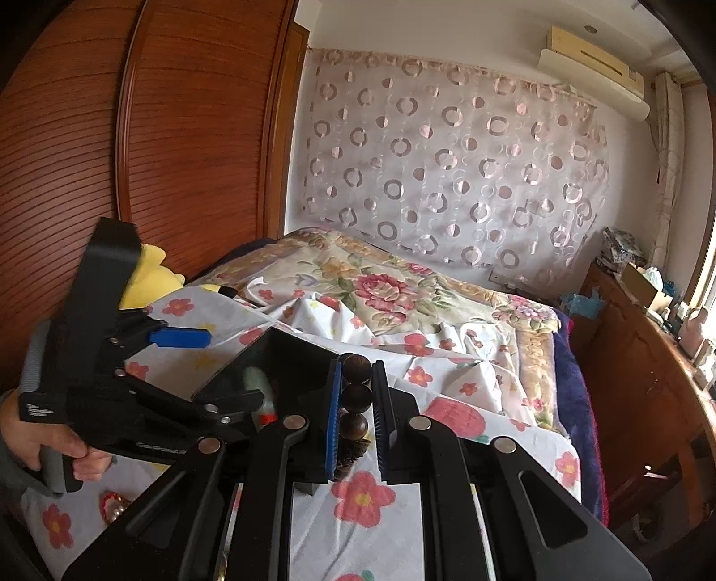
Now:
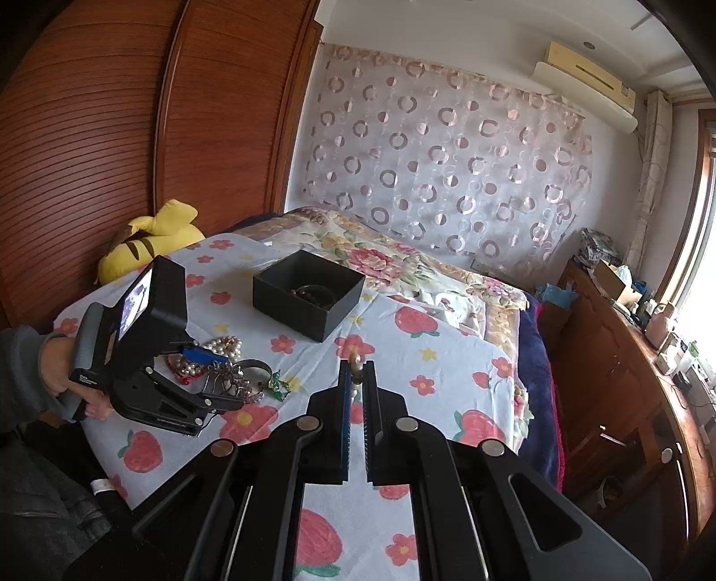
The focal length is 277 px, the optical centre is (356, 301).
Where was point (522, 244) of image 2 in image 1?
[542, 251]
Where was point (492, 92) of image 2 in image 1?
[497, 86]
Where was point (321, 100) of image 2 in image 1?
[314, 110]
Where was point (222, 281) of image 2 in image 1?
[169, 376]
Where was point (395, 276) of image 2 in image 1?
[411, 307]
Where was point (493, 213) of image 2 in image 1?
[509, 219]
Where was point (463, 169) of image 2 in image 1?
[474, 173]
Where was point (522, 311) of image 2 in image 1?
[554, 333]
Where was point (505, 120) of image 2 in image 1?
[515, 116]
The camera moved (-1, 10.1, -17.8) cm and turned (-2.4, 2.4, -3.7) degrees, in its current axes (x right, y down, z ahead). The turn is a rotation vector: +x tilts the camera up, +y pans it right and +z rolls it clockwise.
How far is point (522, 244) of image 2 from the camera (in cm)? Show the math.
In image 1: (542, 251)
Lens distortion: too large to triangulate
Estimated depth ≈ 181.8 cm
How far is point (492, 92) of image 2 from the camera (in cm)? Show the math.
In image 1: (497, 86)
Lens distortion: too large to triangulate
Estimated depth ≈ 139.8 cm
